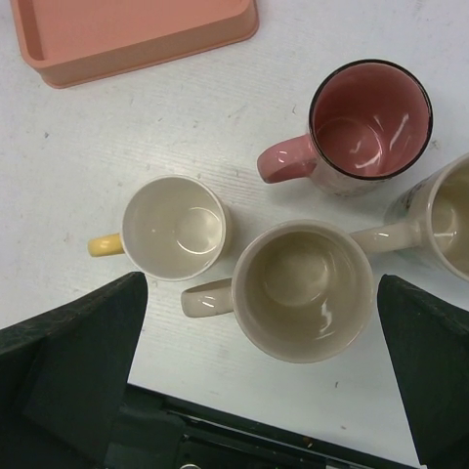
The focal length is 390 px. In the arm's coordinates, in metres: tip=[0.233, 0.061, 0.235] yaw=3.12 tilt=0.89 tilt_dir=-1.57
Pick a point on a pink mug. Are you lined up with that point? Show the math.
Pink mug: at (370, 114)
Going straight down, the gripper lands at: (273, 258)
Error right in the image: about 0.089 m
Error up in the image: about 0.134 m
Image right, in the arm's axes = (cos(yaw), sin(yaw)) = (cos(3.12), sin(3.12)) = (-1.000, 0.022)
Image up, in the arm's axes = (-sin(yaw), cos(yaw)) = (-0.022, -1.000)
Move = error right * image right + error up * image up = 0.089 * (-1.000, 0.022) + 0.134 * (-0.022, -1.000) = (-0.092, -0.132) m
Target = tip + move = (0.233, 0.061) + (-0.092, -0.132) = (0.141, -0.071) m
Distance to move = sqrt((-0.092)^2 + (-0.132)^2) = 0.161 m
Lined up (within 0.02 m)? 0.161 >= 0.02, so no
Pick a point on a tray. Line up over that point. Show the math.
Tray: at (77, 41)
Going straight down, the gripper lands at: (273, 258)
Error right in the image: about -0.196 m
Error up in the image: about 0.216 m
Image right, in the arm's axes = (cos(yaw), sin(yaw)) = (cos(3.12), sin(3.12)) = (-1.000, 0.022)
Image up, in the arm's axes = (-sin(yaw), cos(yaw)) = (-0.022, -1.000)
Move = error right * image right + error up * image up = -0.196 * (-1.000, 0.022) + 0.216 * (-0.022, -1.000) = (0.191, -0.220) m
Target = tip + move = (0.233, 0.061) + (0.191, -0.220) = (0.424, -0.159) m
Distance to move = sqrt(0.191^2 + (-0.220)^2) = 0.291 m
Lined up already (within 0.02 m)? 0.291 >= 0.02, so no
